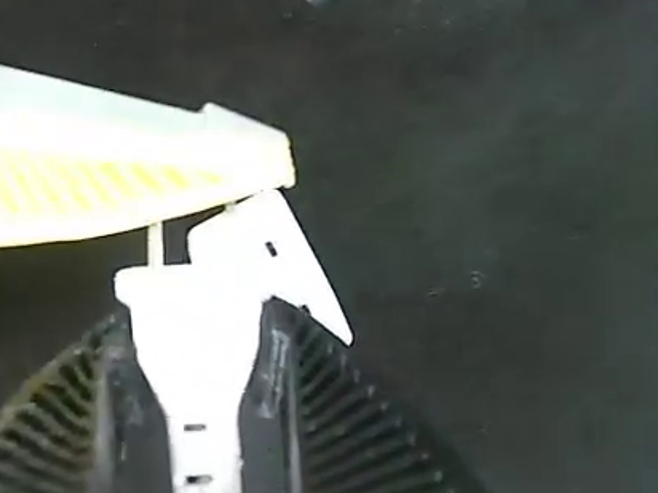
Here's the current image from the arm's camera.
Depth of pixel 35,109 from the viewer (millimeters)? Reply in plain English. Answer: Its depth is about 101 mm.
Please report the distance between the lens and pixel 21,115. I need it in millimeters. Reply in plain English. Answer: Around 99 mm.
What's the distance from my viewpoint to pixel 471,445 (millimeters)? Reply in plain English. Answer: The depth is 248 mm.
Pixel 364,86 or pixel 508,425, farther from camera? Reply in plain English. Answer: Pixel 508,425 lies farther out.
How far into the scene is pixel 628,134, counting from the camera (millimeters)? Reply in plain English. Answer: That's 220 mm.
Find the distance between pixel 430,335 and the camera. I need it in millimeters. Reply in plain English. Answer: Pixel 430,335 sits about 231 mm away.
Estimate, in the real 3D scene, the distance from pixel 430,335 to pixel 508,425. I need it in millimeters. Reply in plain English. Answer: Estimated: 45 mm.
